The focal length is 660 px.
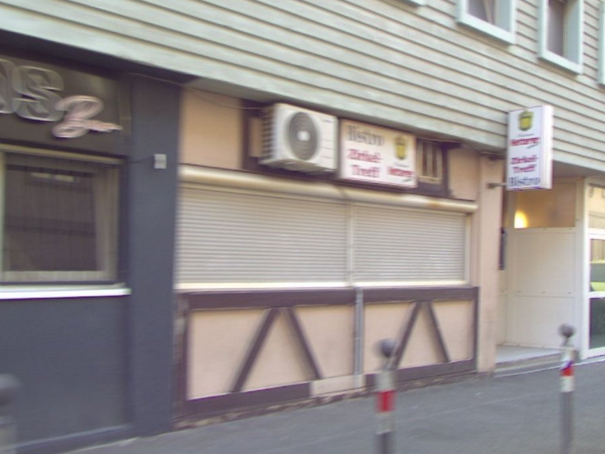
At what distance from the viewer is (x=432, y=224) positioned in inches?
327

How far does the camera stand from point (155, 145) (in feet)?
18.1

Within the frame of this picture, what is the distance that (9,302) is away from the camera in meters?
4.72

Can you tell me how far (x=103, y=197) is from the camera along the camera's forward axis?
5482mm

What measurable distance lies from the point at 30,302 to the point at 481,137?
5687mm

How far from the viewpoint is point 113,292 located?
5345mm

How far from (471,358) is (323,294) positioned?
2.80 meters

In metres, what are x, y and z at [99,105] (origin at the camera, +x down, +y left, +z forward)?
(-0.91, 1.58, 5.18)

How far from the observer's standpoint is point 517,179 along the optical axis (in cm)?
859

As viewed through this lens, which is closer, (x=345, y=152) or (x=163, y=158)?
(x=163, y=158)

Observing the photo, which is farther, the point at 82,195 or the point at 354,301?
the point at 354,301

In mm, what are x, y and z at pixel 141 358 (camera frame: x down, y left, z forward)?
(1037, 1329, 5364)

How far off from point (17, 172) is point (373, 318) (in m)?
4.15

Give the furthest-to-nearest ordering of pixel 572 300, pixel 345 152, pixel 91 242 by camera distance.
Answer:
pixel 572 300, pixel 345 152, pixel 91 242

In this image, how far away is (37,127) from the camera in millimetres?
4774

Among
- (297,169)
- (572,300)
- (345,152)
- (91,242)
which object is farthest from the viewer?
(572,300)

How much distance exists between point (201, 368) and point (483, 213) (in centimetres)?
466

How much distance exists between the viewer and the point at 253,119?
20.5ft

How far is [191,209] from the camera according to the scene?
590 cm

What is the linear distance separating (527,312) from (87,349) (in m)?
8.57

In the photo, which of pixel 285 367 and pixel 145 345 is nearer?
pixel 145 345

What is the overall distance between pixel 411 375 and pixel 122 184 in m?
4.12

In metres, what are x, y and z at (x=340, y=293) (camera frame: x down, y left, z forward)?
(0.68, -0.40, 7.02)
